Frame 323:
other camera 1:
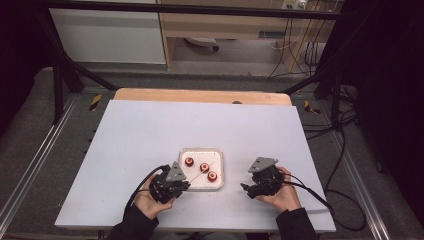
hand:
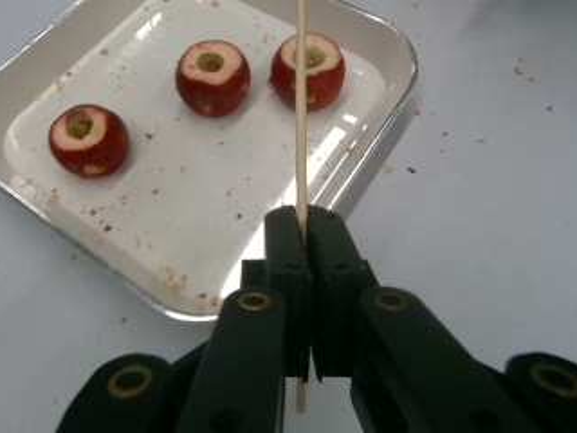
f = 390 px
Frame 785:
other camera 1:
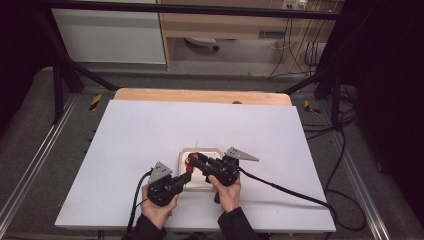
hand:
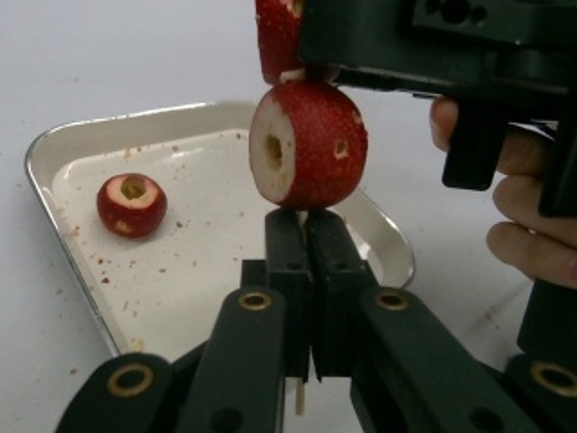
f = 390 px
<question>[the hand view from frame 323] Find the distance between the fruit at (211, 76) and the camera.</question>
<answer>The distance from the camera to the fruit at (211, 76) comes out to 15 cm.</answer>
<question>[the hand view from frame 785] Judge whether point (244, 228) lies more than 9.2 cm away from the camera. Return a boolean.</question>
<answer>true</answer>
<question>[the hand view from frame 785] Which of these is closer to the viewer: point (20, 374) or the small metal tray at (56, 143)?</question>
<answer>Of point (20, 374) and the small metal tray at (56, 143), the one in front from the camera's view is point (20, 374).</answer>
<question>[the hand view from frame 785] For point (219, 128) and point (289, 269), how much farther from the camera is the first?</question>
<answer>Depth-wise, point (219, 128) exceeds point (289, 269) by 17 cm.</answer>
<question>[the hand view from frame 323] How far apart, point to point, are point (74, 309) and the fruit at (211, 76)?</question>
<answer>Taking depth into account, point (74, 309) and the fruit at (211, 76) are 10 cm apart.</answer>
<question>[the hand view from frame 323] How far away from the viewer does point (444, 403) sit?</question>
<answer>In camera coordinates, point (444, 403) has a depth of 5 cm.</answer>
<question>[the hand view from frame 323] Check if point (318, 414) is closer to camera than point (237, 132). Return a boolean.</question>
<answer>true</answer>
